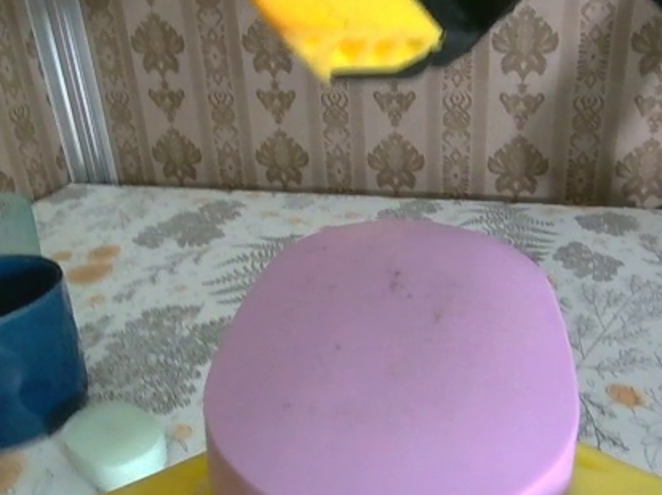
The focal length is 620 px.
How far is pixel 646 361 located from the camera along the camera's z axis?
394 mm

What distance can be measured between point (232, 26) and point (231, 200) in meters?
0.198

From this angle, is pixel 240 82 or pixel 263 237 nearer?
pixel 263 237

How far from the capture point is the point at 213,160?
797 mm

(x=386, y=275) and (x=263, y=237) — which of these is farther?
(x=263, y=237)

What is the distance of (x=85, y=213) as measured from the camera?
0.706 metres

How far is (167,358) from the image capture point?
44.2 cm

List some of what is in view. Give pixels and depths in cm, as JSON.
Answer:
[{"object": "charging case", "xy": [394, 404], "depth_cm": 5.7}]

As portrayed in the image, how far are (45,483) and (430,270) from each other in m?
0.336

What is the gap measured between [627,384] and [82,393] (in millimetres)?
340

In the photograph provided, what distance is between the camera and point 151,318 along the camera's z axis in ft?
1.613

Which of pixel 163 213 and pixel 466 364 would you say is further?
pixel 163 213

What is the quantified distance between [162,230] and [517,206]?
366 mm

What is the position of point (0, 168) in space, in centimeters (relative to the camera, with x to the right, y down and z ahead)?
(-36.2, -8.7, 71.6)

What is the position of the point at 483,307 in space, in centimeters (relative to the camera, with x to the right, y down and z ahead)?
(1.8, 0.7, 7.1)

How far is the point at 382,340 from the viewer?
0.214 feet

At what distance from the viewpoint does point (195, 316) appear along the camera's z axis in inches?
19.25

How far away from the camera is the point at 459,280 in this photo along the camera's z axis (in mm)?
76
